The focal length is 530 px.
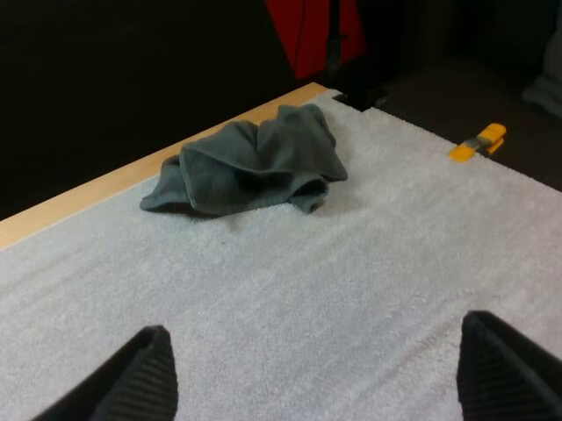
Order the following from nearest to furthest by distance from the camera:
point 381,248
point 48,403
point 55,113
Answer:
point 48,403, point 381,248, point 55,113

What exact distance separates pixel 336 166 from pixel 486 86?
1.287 ft

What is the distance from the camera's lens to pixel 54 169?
114.8 cm

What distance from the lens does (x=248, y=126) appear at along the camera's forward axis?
2.427ft

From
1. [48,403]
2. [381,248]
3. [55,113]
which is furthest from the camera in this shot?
[55,113]

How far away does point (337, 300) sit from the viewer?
573 mm

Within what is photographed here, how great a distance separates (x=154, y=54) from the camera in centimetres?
118.5

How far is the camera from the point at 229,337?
538 mm

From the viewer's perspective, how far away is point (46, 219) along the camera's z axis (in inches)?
27.14

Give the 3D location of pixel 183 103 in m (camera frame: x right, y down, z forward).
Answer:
(-0.259, -0.280, 1.283)

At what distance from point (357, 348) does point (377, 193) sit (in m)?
0.26

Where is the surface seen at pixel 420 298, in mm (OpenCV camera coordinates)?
(137, 84, 572)

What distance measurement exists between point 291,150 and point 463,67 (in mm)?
502

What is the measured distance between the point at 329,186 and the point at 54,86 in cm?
66.4

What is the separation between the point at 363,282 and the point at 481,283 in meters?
0.13

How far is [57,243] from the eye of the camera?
654 mm

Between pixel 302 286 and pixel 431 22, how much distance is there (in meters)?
0.74

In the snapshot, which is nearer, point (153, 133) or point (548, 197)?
point (548, 197)

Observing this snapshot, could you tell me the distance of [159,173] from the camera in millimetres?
764

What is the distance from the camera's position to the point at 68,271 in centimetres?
61.8

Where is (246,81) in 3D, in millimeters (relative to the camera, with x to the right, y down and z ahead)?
(-117, -356, 1373)

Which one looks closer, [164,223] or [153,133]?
[164,223]
